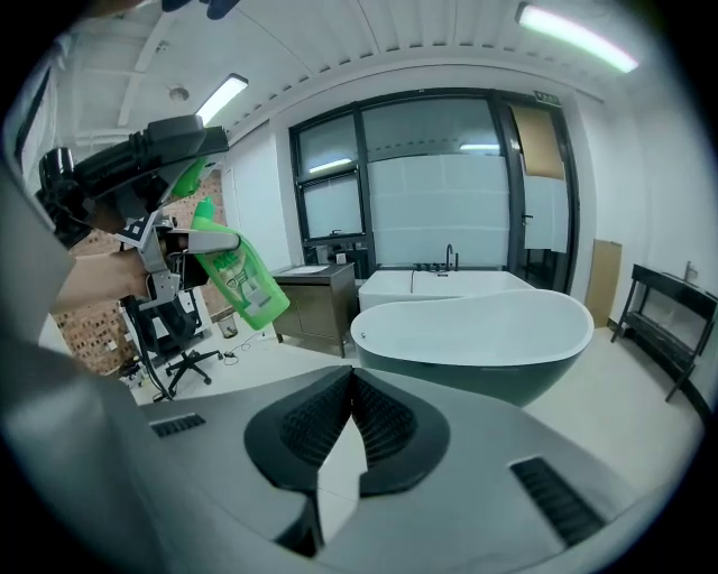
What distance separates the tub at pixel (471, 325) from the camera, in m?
0.965 m
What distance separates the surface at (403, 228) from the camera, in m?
1.749 m
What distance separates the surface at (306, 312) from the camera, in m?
1.323 m
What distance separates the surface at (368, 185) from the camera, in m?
1.692 m
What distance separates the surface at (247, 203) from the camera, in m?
1.985 m
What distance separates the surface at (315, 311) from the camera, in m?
1.284 m
